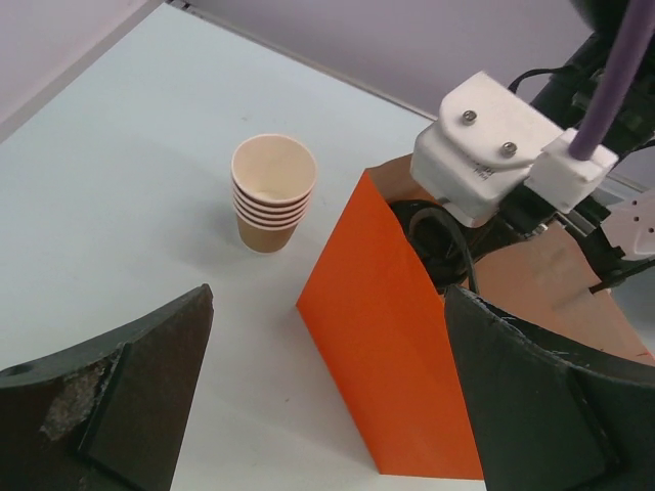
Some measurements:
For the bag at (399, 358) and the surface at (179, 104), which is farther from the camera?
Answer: The surface at (179, 104).
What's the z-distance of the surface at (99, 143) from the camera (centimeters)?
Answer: 53.2 centimeters.
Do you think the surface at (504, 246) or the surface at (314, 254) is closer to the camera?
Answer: The surface at (504, 246).
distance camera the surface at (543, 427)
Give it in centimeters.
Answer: 8.0 centimeters.
